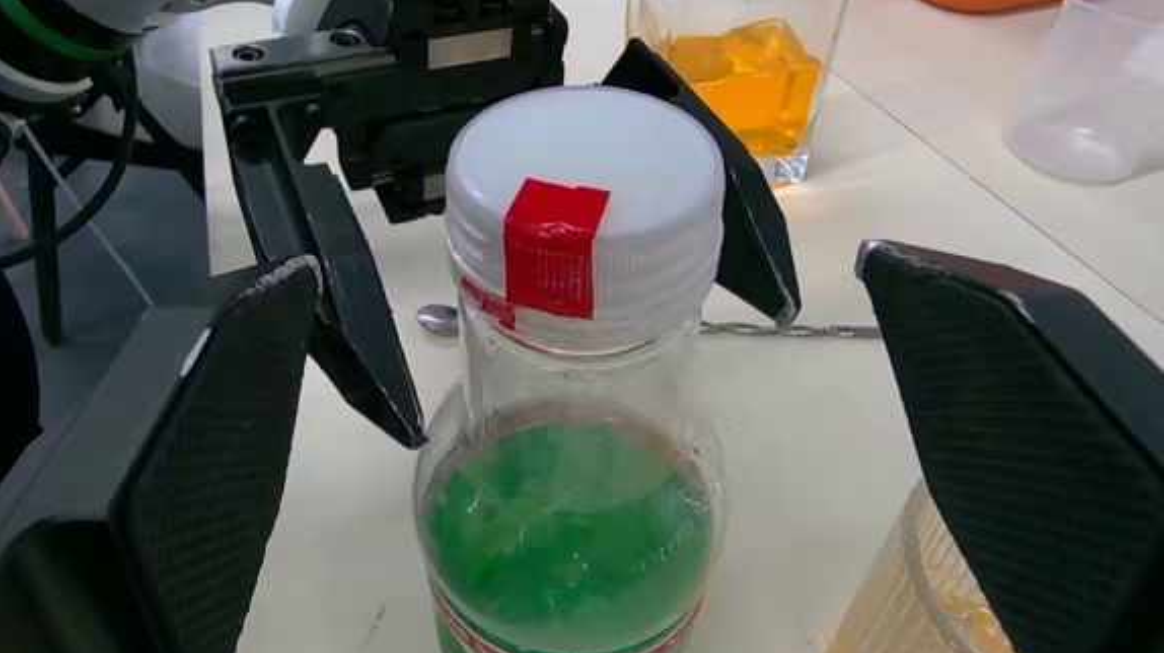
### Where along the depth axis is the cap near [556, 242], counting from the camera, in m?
It's 0.085 m away.

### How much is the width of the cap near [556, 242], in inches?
About 1.3 in across.

